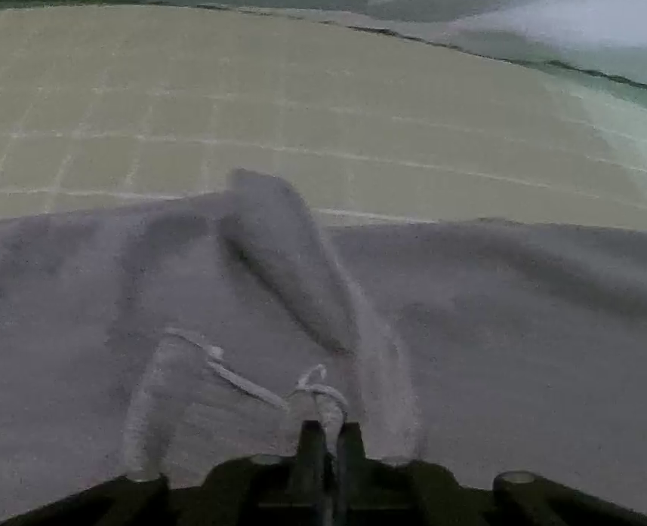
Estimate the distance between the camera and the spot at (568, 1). 409 mm.
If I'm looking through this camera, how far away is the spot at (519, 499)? 82 mm.
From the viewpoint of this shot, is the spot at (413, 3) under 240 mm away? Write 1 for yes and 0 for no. 0
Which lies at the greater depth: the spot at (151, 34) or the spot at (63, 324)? The spot at (151, 34).
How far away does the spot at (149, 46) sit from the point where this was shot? 352 mm.
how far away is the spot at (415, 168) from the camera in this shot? 315 mm.
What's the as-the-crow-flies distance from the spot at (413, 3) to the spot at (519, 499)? 412 mm.
